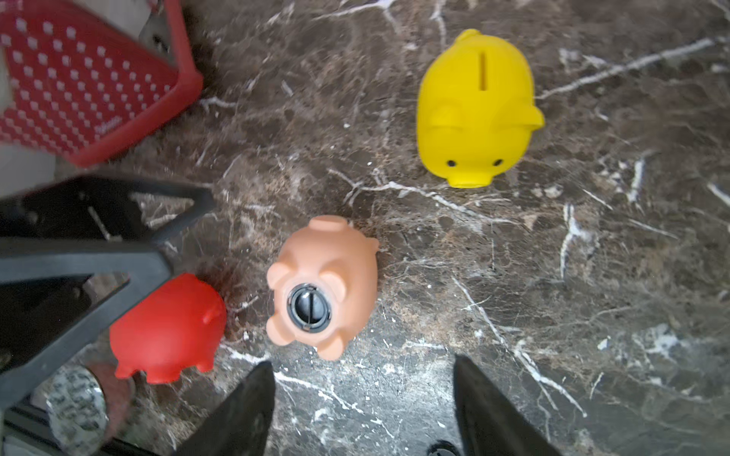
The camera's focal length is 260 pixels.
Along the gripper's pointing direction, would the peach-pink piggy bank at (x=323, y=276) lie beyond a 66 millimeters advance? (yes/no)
Yes
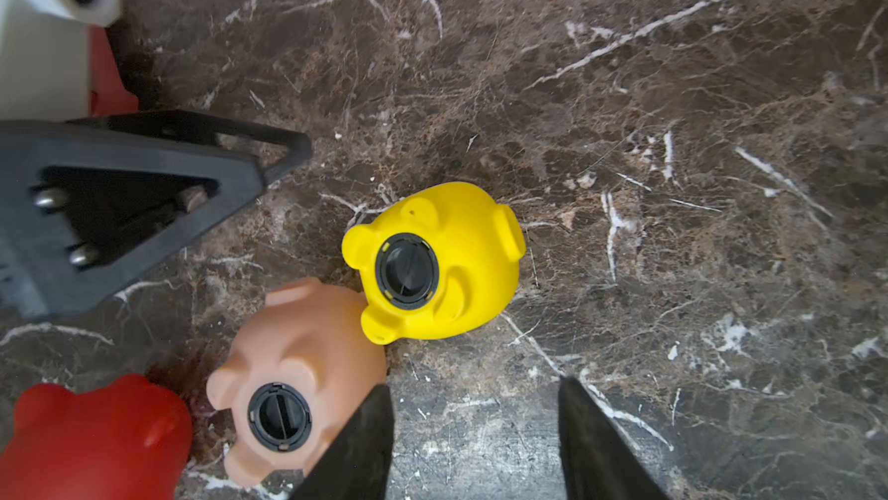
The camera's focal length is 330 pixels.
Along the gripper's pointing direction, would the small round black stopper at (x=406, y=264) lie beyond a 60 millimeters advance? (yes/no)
Yes
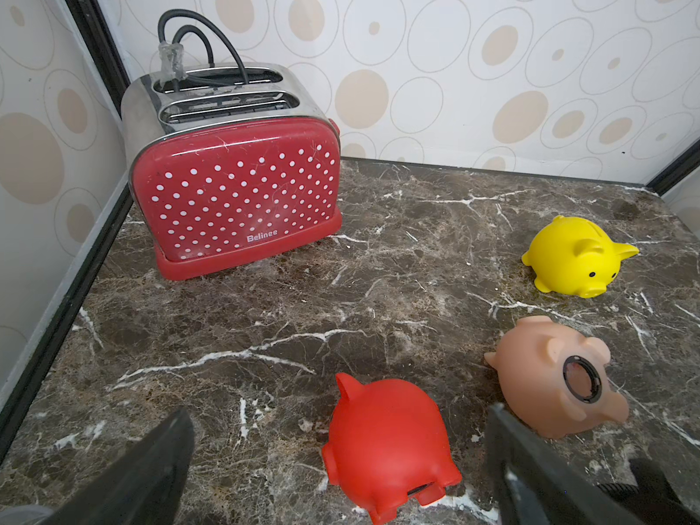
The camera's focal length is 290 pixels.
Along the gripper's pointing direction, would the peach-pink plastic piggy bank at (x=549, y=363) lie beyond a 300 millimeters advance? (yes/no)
No
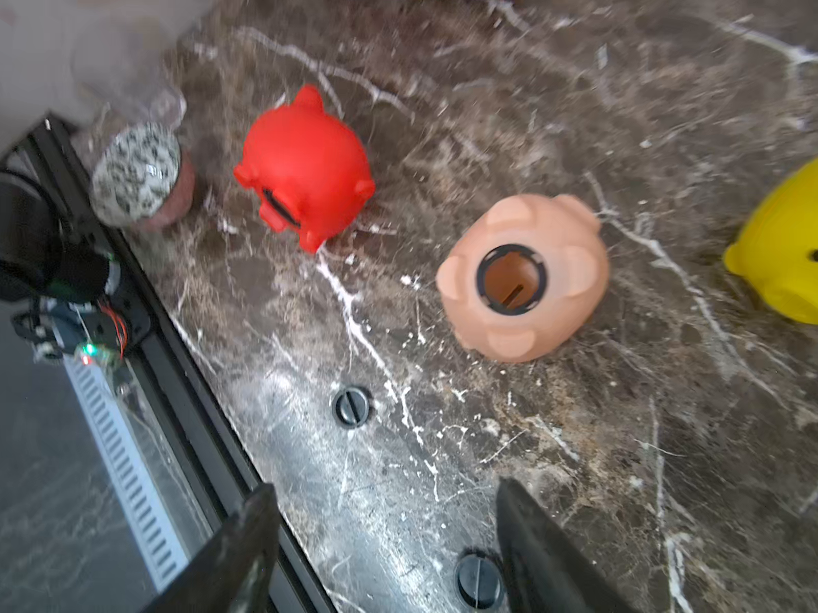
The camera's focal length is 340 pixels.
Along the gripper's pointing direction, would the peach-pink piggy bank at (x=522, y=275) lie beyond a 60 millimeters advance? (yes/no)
Yes
